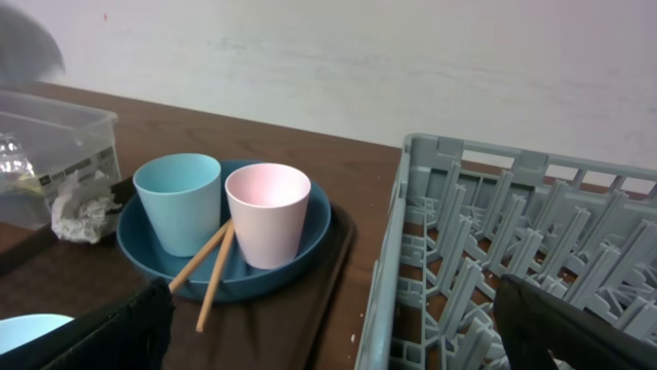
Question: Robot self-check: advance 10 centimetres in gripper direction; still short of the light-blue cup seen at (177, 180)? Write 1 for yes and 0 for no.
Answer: 1

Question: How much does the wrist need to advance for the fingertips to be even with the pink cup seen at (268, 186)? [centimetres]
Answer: 22.5 centimetres.

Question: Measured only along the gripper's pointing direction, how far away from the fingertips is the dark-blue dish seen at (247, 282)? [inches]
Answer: 5.4 inches.

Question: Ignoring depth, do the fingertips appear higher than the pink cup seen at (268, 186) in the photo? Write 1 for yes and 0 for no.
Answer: 0.

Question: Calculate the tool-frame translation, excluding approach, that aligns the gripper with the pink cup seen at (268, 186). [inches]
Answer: Left: 2.3 inches, then down: 2.7 inches.

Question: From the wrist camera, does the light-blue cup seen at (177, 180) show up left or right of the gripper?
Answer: Left.

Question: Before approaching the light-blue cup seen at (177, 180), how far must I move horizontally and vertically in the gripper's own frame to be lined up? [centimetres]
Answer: Left: 15.0 centimetres, then down: 6.4 centimetres.

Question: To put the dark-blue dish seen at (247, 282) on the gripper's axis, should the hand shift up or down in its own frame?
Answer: Down.

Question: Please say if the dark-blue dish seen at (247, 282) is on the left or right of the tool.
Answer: Left.

